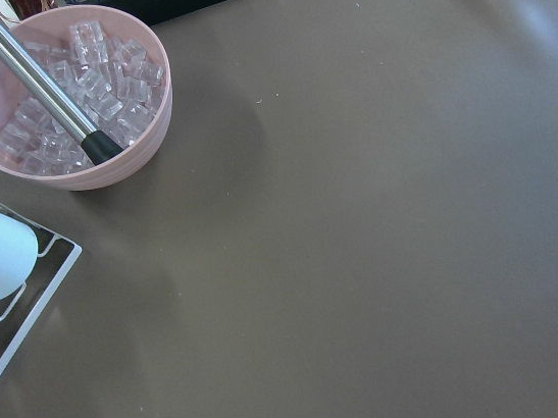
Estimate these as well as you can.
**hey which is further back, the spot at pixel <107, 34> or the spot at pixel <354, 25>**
the spot at pixel <354, 25>

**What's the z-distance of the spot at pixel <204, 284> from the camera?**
approx. 480mm

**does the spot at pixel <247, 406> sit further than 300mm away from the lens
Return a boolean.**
true

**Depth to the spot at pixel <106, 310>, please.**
approx. 476mm

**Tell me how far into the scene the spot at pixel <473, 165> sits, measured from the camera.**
approx. 512mm

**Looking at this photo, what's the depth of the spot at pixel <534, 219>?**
approx. 486mm

